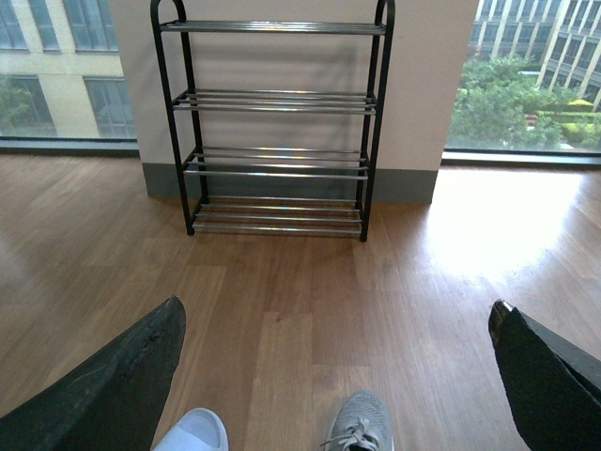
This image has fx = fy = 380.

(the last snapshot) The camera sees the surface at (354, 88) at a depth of 101.7 cm.
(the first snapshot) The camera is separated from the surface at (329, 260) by 93.5 cm.
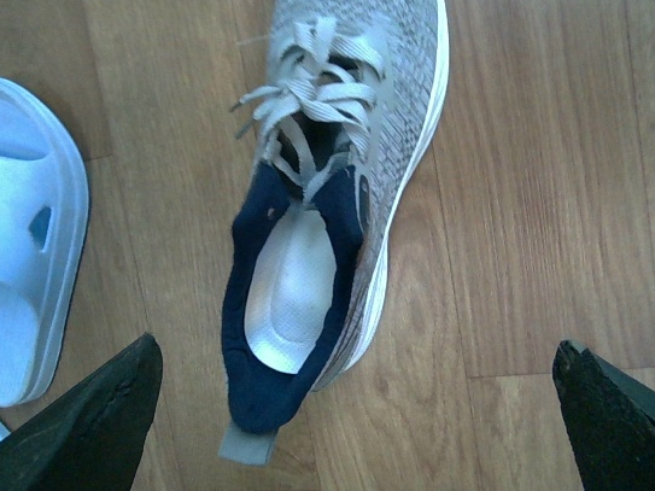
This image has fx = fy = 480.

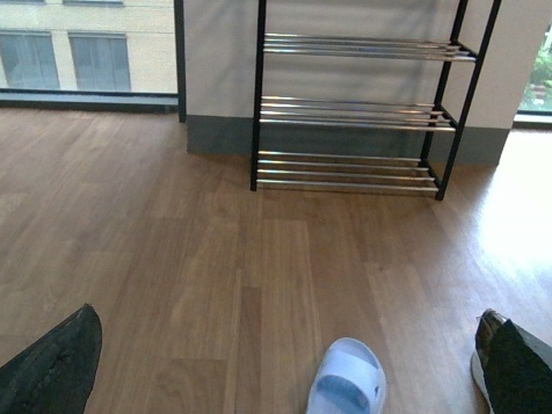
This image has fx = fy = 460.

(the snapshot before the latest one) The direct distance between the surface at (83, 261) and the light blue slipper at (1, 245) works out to 5.8 cm.
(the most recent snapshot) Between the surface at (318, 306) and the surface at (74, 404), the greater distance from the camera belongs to the surface at (318, 306).
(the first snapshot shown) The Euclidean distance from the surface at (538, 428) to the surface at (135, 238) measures 105.7 cm.
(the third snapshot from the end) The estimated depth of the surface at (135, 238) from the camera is 101.4 cm.
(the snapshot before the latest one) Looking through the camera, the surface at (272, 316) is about 26.8 cm away.
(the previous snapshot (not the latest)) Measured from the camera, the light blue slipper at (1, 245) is 29.6 cm away.
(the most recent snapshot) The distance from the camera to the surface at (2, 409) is 6.4 cm.
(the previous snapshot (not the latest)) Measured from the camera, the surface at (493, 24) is 27.3 cm away.
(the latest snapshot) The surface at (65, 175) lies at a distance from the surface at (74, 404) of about 124.7 cm.
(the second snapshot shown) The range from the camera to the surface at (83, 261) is 34.5 cm.
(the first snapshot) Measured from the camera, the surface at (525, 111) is 139.1 cm away.
